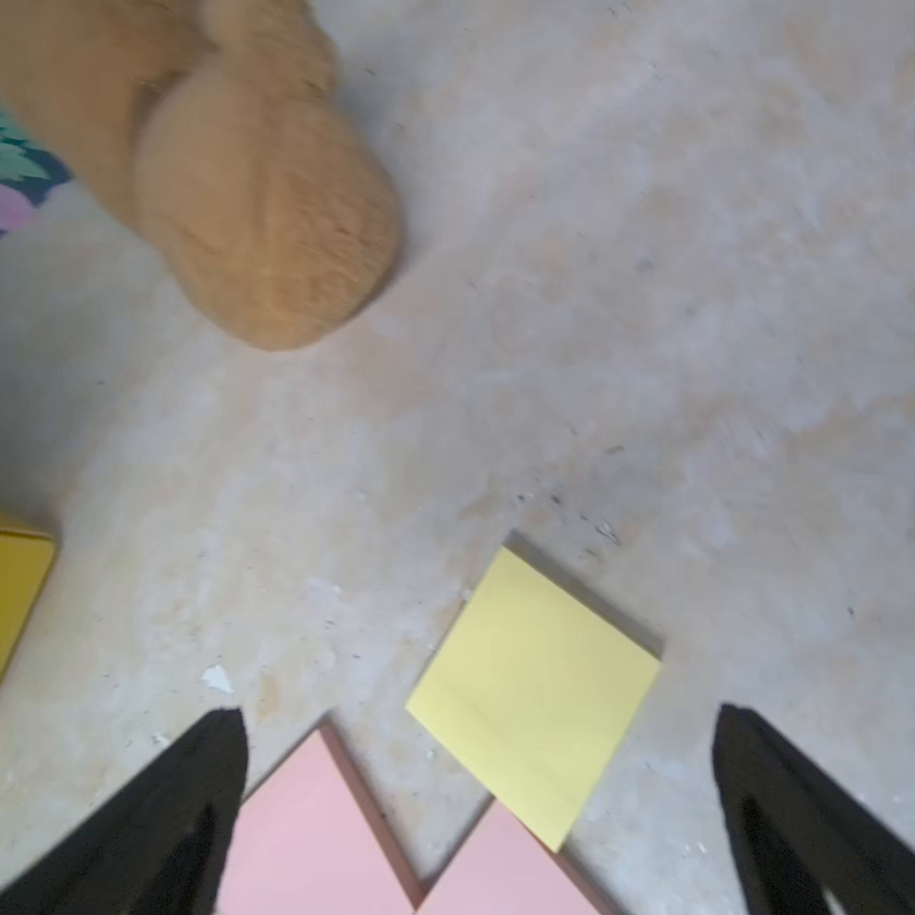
* **TCP to the pink notes at (313,832) along tool axis (inches):** 3
* **gripper lateral delta to the pink notes at (313,832) (inches):** left by 3
* **Fingers up or down in cam image for the pink notes at (313,832):** down
